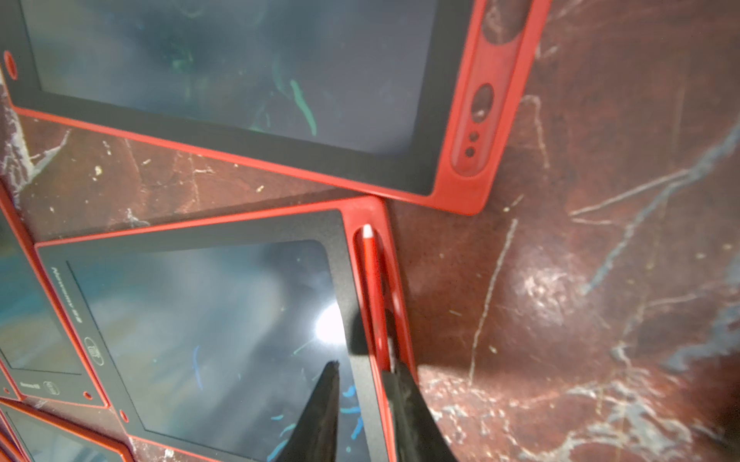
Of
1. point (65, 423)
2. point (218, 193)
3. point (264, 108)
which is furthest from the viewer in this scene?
point (65, 423)

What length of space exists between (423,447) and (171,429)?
19.6 cm

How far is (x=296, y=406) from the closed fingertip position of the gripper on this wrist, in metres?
0.054

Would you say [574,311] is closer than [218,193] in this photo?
Yes

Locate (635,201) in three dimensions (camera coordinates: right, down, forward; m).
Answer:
(0.070, -0.006, 0.067)

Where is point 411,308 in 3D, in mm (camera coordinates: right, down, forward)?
(18, 28, 95)

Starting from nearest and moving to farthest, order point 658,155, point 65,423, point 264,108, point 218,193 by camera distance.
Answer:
1. point 658,155
2. point 264,108
3. point 218,193
4. point 65,423

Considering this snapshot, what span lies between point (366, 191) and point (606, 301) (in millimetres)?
77

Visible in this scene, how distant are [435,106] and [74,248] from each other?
0.206 metres

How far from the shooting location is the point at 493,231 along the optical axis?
80mm

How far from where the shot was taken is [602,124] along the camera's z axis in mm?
65

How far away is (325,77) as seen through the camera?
79 millimetres

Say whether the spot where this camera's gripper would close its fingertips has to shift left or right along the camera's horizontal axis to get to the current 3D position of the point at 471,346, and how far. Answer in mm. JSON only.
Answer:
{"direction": "right", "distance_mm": 38}

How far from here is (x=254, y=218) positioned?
103 millimetres

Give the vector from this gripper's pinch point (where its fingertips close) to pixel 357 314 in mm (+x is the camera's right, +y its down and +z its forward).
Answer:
(-3, -20, 4)

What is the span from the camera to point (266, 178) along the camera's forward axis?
100 mm

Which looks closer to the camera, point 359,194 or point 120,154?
point 359,194

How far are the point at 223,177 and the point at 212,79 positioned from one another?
3.3 centimetres

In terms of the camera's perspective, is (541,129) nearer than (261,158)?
Yes

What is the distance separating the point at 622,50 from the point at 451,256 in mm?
62

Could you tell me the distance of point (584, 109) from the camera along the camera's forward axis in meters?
0.065

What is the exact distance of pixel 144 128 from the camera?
0.108 metres

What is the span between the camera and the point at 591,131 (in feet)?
0.216

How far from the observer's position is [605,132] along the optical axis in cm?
6.5

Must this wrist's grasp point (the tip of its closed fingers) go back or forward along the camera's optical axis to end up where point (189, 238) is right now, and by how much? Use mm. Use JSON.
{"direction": "forward", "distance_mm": 22}

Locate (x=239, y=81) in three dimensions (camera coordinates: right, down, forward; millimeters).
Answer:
(-42, -46, 88)

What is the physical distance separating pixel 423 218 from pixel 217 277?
9.5 cm
